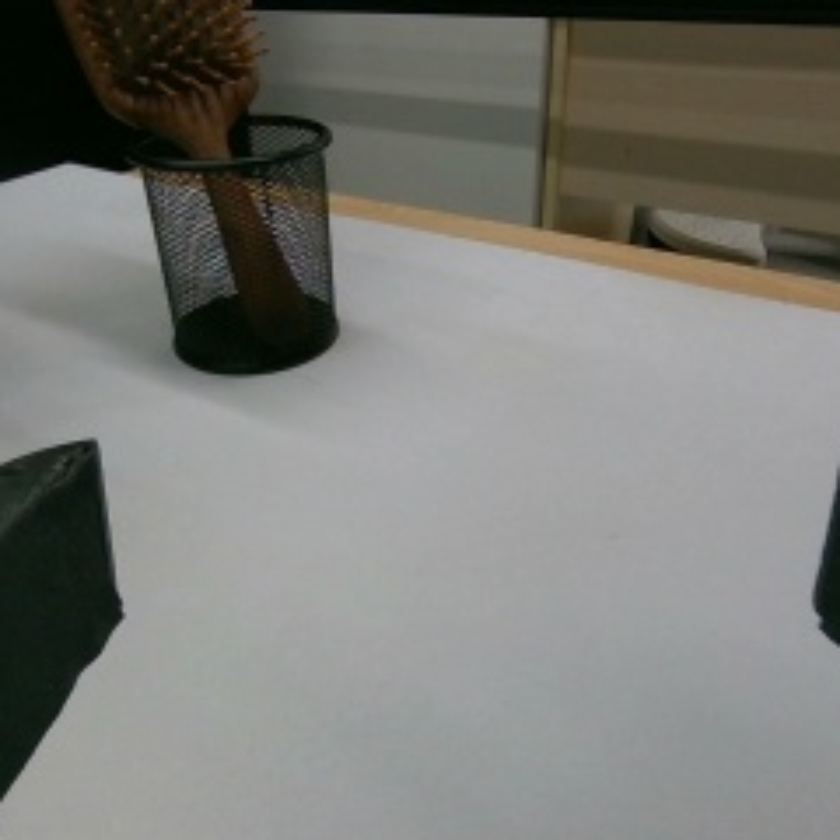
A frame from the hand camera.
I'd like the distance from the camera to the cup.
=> 0.323 metres
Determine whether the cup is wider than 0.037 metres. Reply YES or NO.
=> YES
